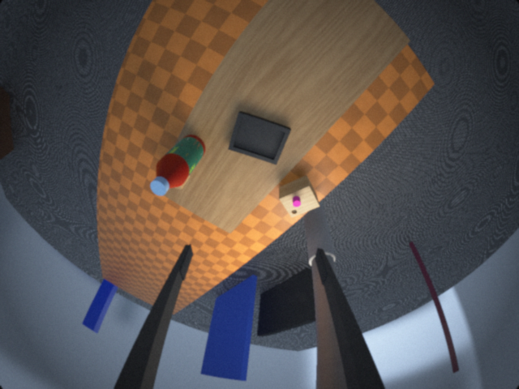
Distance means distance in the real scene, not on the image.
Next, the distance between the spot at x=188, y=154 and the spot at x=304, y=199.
About 26.3 centimetres.
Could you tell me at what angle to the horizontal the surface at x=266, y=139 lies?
About 0°.
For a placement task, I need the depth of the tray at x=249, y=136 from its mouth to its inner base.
About 0.8 centimetres.
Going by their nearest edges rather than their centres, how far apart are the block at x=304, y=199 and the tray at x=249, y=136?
About 6.4 centimetres.
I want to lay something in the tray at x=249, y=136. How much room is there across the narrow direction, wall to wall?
About 6.6 centimetres.
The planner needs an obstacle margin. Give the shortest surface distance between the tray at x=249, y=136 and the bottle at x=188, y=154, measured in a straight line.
About 5.6 centimetres.
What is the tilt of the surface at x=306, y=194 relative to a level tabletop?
About 0°.
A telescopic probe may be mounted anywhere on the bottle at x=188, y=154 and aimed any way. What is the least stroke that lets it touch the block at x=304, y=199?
About 19.2 centimetres.
